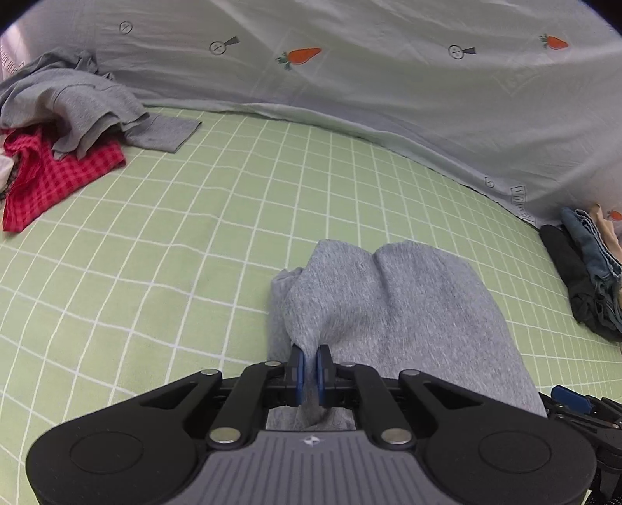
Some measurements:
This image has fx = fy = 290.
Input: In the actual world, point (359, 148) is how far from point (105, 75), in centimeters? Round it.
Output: roughly 51 cm
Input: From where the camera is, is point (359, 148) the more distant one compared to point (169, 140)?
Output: yep
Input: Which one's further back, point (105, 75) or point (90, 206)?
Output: point (105, 75)
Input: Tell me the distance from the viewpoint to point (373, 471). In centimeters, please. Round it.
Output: roughly 5 cm
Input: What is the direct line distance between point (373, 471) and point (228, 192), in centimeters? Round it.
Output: roughly 37 cm
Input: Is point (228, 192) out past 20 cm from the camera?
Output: yep
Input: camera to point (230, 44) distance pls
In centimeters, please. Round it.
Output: roughly 34 cm
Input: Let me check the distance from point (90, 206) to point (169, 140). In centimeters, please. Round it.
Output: roughly 19 cm
